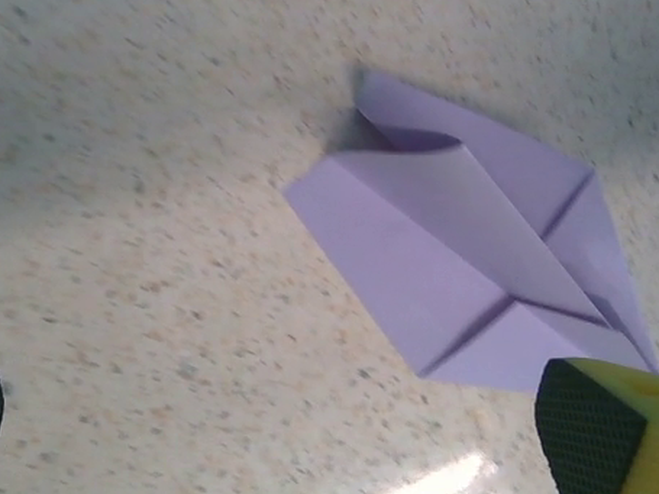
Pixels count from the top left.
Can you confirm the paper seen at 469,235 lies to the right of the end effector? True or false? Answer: True.
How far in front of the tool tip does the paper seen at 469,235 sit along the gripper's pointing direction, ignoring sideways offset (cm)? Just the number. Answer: 14.9
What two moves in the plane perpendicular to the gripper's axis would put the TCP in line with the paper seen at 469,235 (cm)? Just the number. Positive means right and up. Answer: (9.1, -6.6)
